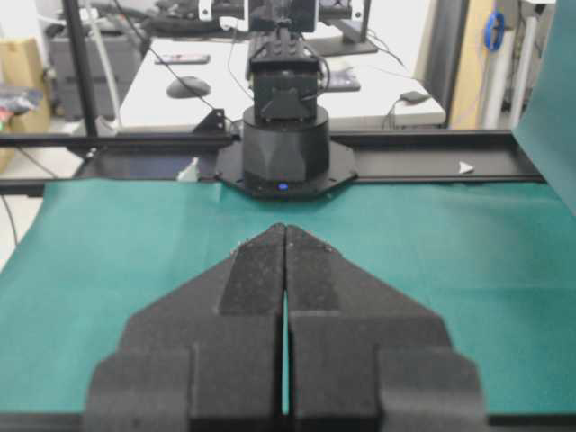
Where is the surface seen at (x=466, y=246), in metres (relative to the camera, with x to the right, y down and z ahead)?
(0.213, 0.025, 0.684)

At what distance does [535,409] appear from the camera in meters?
0.474

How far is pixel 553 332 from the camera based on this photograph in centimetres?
55.5

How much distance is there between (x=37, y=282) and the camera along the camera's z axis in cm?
62.1

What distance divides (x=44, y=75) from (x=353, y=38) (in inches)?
94.34

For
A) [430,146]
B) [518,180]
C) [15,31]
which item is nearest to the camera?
[518,180]

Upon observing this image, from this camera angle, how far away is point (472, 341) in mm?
544

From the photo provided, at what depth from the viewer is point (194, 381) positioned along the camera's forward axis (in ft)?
0.258

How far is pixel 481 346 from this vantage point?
0.538 metres

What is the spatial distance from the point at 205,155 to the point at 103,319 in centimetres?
39.2

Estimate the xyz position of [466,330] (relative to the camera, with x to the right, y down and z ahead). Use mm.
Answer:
(174, 101, 557)

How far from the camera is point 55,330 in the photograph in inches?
21.86

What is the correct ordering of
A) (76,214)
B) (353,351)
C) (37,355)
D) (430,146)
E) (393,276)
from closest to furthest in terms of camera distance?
(353,351) → (37,355) → (393,276) → (76,214) → (430,146)

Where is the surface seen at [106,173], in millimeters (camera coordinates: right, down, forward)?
(-259, -75, 852)

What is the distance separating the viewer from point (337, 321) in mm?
93

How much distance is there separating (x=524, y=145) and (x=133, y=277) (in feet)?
1.900

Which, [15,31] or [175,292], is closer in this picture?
[175,292]

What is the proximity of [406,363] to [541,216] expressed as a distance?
731 mm

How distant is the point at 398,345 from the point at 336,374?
0.034 feet

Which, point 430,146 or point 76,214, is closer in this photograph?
point 76,214

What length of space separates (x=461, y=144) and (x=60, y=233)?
0.618 m

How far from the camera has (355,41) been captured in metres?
1.536

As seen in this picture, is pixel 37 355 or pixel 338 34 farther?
pixel 338 34
